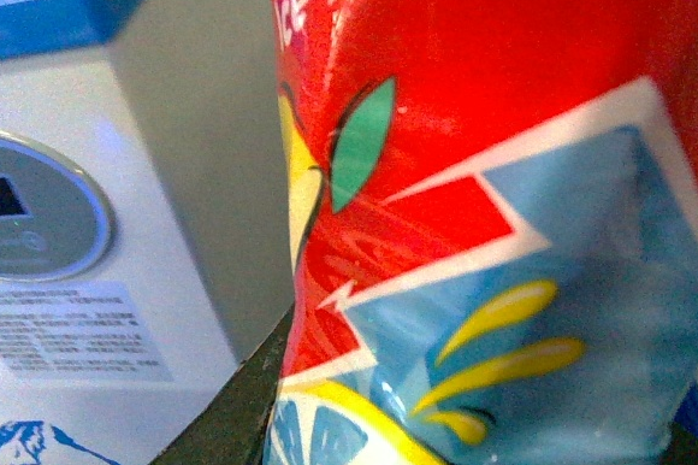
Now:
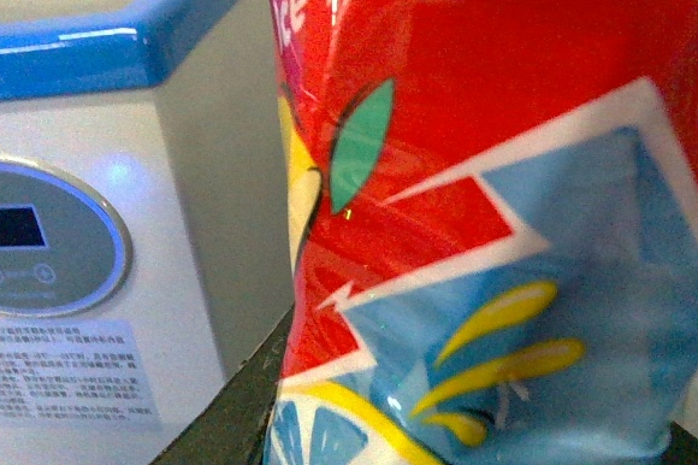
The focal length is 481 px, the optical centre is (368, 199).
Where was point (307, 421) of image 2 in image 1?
moved
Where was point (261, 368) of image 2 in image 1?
on the gripper
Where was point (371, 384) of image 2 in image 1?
moved
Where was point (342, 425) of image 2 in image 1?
moved
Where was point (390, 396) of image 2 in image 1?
moved
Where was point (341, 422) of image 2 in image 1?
moved
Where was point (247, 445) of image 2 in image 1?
on the gripper
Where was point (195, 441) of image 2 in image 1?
on the gripper
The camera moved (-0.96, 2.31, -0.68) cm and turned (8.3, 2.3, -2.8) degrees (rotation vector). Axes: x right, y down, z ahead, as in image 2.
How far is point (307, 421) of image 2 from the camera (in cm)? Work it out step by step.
Same point in image 1: it moved, so can't triangulate
Depth by eye ≈ 6.3 cm
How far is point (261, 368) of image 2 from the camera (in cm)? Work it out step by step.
Same point in image 1: it moves with the camera, so can't triangulate
Depth by eye ≈ 7.5 cm
